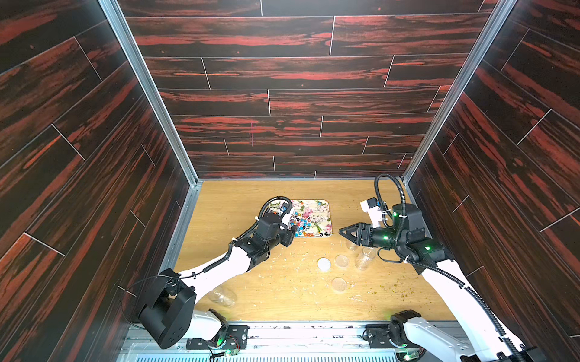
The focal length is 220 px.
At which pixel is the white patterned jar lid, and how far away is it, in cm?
(324, 265), 90.7 cm
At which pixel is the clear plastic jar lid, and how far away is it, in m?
(341, 261), 0.926 m
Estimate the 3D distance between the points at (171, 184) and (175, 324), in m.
0.780
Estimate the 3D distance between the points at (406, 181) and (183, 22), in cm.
122.0
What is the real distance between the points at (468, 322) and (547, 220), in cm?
39.0
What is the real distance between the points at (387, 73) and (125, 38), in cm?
90.2
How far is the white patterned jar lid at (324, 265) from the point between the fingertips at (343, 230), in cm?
25.2
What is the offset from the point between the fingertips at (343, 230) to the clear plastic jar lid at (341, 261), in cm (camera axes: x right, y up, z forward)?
4.5, -15.6, 20.6
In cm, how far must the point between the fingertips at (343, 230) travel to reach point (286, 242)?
19.3
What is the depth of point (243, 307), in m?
0.822
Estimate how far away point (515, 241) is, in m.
0.653
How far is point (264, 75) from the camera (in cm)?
81.8
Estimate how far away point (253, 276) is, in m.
0.890
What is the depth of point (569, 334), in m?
0.539
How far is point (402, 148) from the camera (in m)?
1.089
